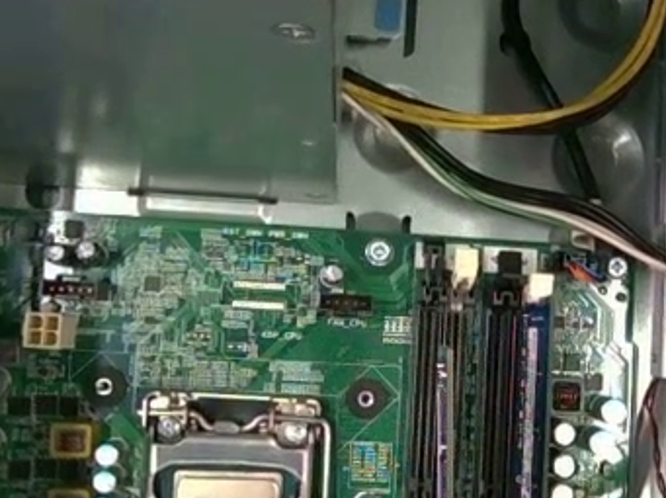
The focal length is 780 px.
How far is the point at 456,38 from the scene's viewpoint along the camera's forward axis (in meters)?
0.248

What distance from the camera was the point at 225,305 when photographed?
22.9 centimetres

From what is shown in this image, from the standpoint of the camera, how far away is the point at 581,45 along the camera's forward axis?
248mm

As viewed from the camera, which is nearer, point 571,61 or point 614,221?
point 614,221

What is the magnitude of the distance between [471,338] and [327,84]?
0.116m

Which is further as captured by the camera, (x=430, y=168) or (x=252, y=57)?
(x=430, y=168)

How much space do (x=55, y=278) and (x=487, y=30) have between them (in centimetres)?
15.2

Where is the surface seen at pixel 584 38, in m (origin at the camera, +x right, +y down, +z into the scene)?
(0.082, -0.068, 0.248)

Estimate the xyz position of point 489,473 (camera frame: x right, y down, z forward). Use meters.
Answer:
(0.045, 0.065, 0.216)

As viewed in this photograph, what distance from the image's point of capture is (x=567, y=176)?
241mm

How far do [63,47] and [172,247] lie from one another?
0.116 metres

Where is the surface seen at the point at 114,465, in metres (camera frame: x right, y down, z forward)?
(-0.062, 0.061, 0.221)

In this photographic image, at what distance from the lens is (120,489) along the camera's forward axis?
0.724 ft

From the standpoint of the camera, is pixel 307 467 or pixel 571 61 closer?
pixel 307 467

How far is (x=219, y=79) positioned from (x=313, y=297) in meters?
0.111

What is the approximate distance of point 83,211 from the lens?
0.237m

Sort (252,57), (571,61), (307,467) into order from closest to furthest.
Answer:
(252,57) → (307,467) → (571,61)

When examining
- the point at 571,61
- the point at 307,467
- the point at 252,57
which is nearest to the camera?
the point at 252,57

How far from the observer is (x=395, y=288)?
22.9 cm

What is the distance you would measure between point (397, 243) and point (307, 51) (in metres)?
0.124

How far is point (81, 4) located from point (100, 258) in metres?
0.137

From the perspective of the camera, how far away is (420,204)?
240 mm

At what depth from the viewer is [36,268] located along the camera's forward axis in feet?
0.755
